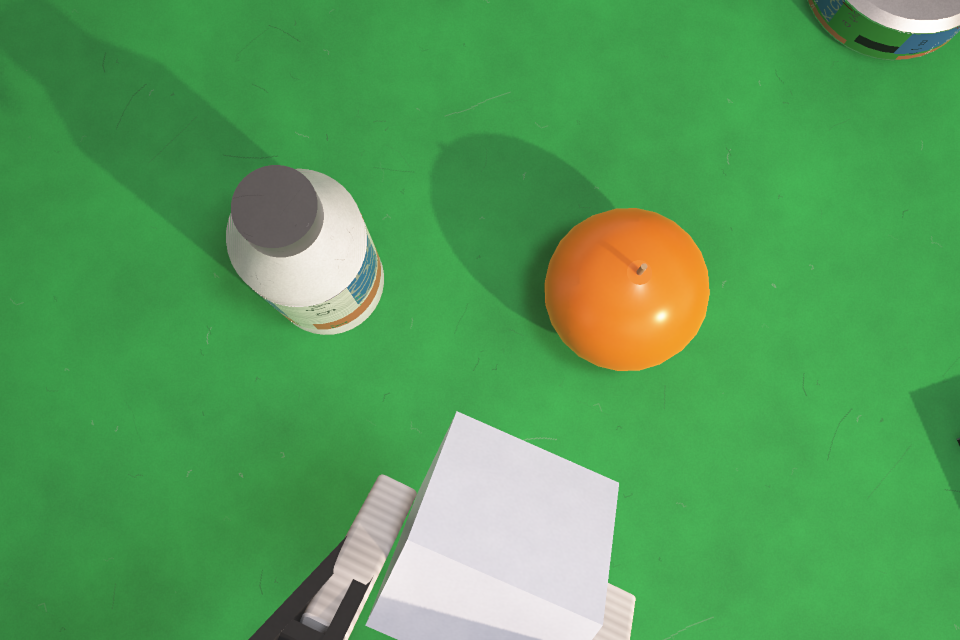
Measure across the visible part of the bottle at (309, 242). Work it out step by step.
Actual span: about 5.1 cm
Opposite edges: (262, 297), (350, 195)
Apparent span = sqrt((350 - 262)^2 + (297 - 195)^2) = 135 px
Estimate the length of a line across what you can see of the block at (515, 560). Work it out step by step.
Actual span: about 4.2 cm
Opposite edges: (408, 518), (605, 595)
Apparent span = sqrt((605 - 408)^2 + (595 - 518)^2) = 212 px
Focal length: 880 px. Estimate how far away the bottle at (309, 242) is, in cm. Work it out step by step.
Depth = focal length * actual span / apparent span = 880 * 5.1 / 135 = 33.2 cm
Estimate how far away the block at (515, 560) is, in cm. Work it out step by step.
Depth = focal length * actual span / apparent span = 880 * 4.2 / 212 = 17.4 cm
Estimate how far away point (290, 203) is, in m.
0.306
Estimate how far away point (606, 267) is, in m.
0.355
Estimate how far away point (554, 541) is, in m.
0.180
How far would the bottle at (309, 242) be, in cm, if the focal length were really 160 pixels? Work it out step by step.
Depth = focal length * actual span / apparent span = 160 * 5.1 / 135 = 6.0 cm
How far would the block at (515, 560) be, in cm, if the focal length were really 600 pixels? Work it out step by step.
Depth = focal length * actual span / apparent span = 600 * 4.2 / 212 = 11.9 cm
